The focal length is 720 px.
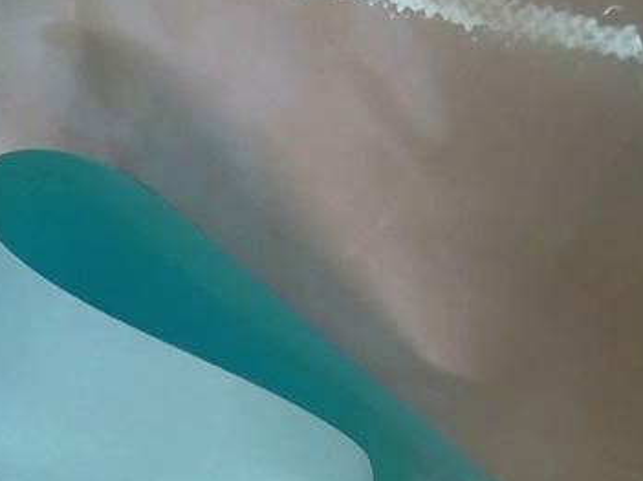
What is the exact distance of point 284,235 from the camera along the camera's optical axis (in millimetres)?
99

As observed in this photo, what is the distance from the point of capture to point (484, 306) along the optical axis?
0.087 meters

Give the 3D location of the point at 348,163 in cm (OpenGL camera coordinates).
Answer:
(0.3, 0.9, -9.0)

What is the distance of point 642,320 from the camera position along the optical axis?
77 millimetres

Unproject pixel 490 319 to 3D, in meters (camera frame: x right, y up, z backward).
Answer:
(0.021, -0.010, -0.087)

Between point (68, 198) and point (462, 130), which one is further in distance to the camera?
point (68, 198)

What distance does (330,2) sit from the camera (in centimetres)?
8.5

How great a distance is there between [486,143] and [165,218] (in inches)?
1.89

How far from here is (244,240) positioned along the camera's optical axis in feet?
0.337

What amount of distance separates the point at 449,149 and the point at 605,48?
20 millimetres

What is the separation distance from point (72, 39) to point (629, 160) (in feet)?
0.256

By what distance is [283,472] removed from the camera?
95 millimetres

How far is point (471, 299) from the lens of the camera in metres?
0.087

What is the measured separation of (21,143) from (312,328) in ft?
0.189

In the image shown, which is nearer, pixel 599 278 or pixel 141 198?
pixel 599 278

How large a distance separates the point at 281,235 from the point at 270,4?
0.029m

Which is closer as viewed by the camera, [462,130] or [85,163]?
[462,130]

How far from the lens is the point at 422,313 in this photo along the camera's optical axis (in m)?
0.091

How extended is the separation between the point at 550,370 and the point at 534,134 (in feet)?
0.094

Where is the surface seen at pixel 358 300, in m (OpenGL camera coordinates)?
(0.005, -0.008, -0.096)

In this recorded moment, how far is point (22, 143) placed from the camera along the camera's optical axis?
12.0cm
